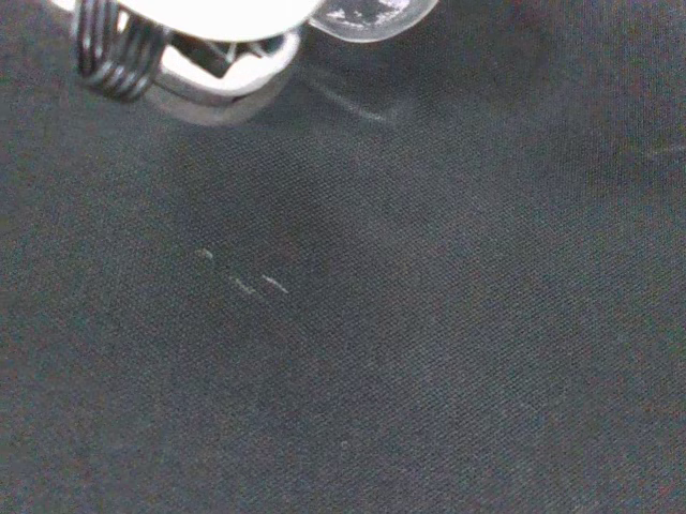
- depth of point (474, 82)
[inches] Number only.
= 6.2
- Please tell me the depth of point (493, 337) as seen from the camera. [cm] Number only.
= 14.0
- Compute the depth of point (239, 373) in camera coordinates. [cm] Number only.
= 12.8
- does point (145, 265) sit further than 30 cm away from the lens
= no
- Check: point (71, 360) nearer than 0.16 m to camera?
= yes
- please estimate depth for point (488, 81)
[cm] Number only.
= 15.7
